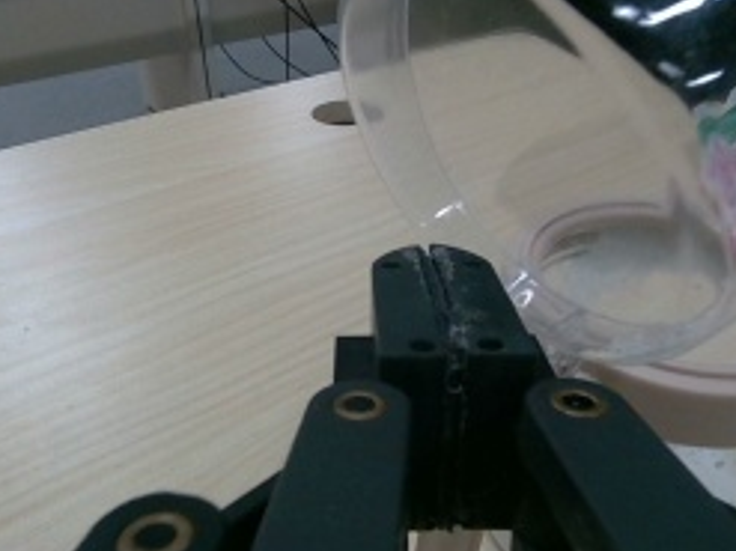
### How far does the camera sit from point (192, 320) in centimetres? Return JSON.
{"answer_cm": 28.1}

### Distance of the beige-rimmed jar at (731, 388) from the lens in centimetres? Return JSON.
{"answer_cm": 12.6}

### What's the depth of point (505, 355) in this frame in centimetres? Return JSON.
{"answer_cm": 8.1}

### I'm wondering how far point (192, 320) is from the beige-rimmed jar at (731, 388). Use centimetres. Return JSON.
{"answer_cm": 21.3}

